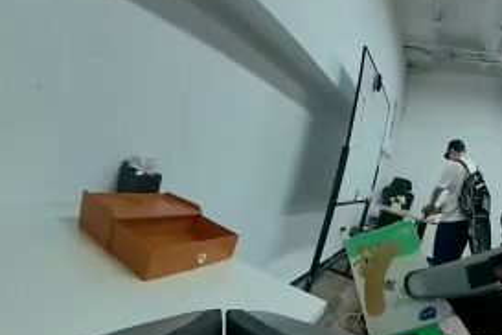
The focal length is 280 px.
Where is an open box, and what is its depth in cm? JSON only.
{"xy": [155, 232], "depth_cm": 74.4}
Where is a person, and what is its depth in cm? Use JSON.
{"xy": [462, 201], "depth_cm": 245.0}
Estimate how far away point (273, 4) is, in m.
1.087
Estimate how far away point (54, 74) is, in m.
0.701
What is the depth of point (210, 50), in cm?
113.9
